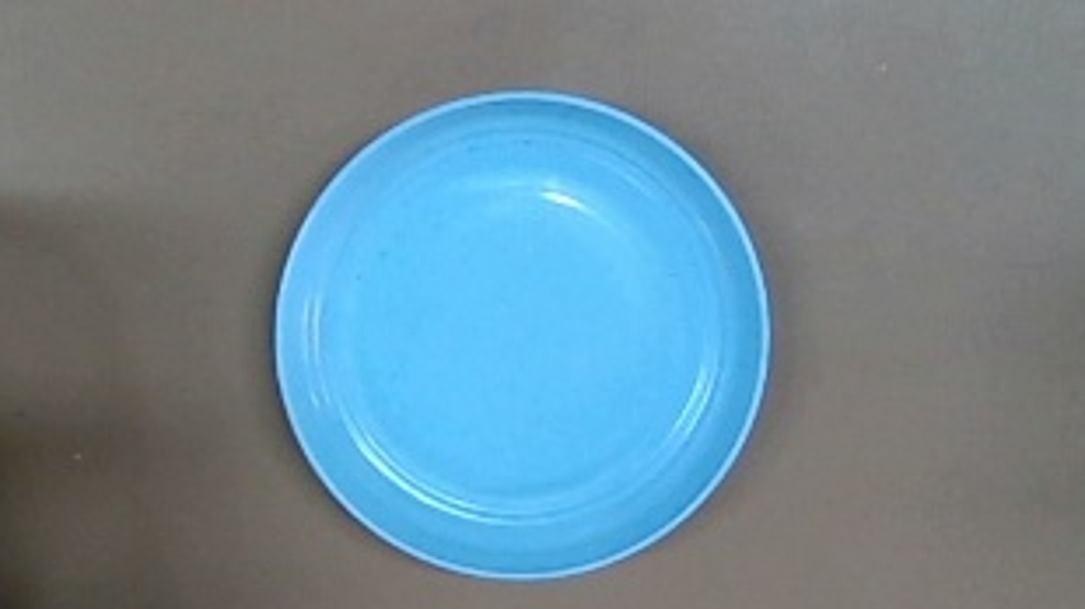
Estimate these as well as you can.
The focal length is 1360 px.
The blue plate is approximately 19.8cm in width.
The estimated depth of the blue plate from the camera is 55.8cm.
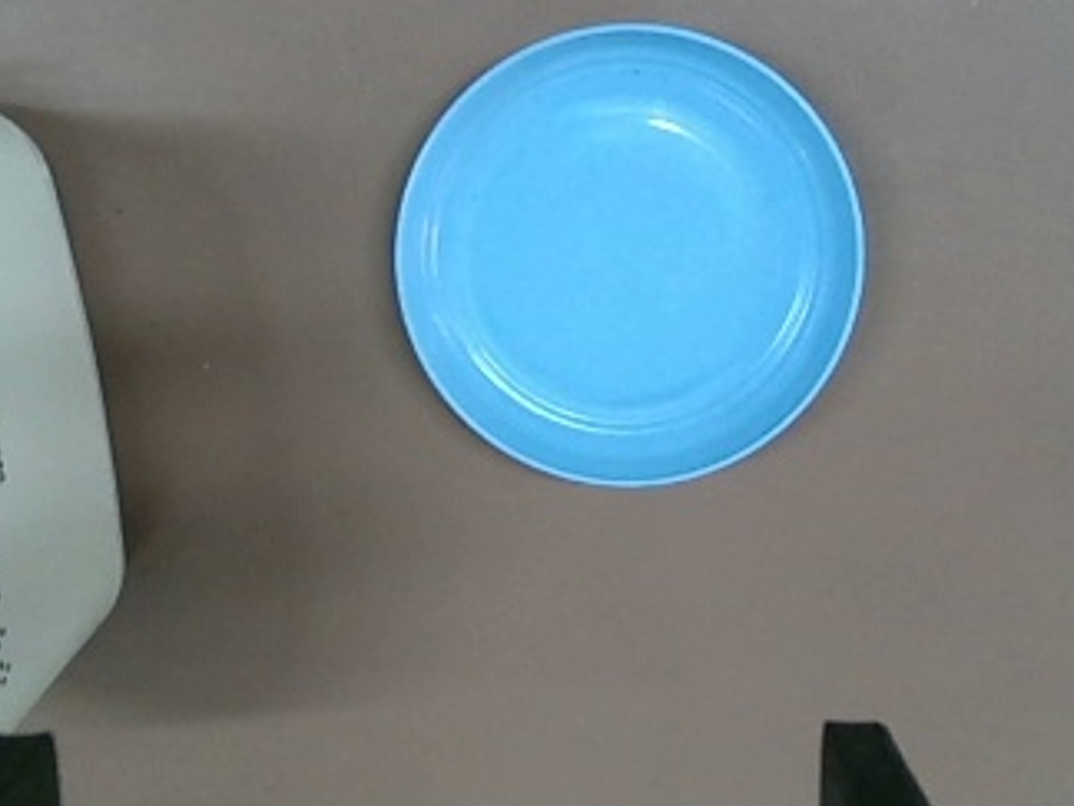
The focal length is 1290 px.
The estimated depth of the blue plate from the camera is 55.8cm.
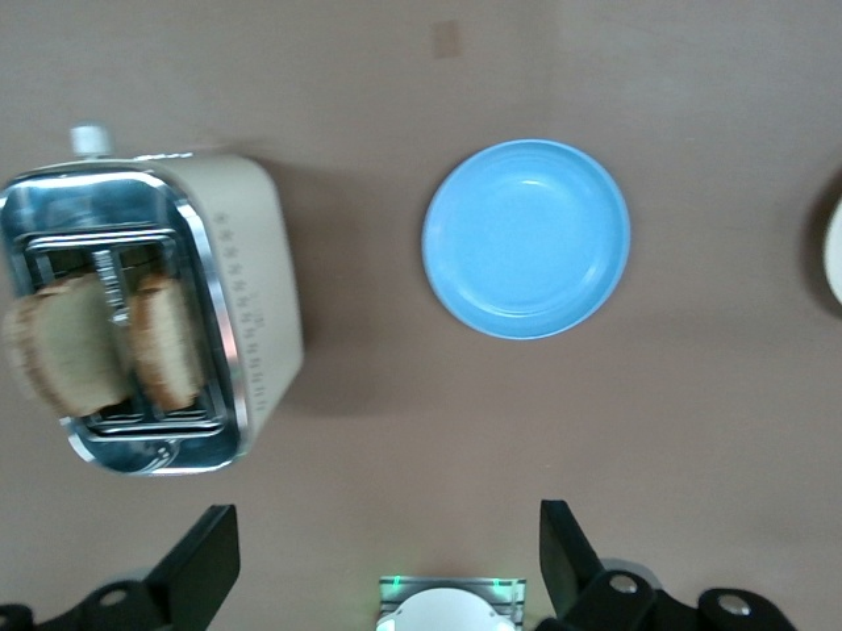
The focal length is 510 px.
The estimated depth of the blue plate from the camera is 50.9cm.
